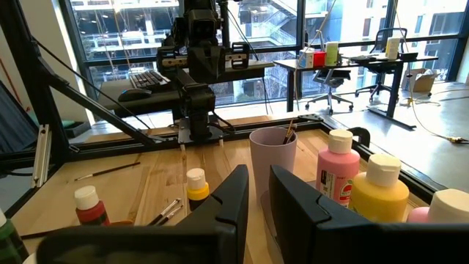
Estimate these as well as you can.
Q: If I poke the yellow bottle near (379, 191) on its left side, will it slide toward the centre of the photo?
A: no
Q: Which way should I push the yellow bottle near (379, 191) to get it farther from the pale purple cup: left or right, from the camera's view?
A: right
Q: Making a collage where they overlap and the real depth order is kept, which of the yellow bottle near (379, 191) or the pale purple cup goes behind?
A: the pale purple cup
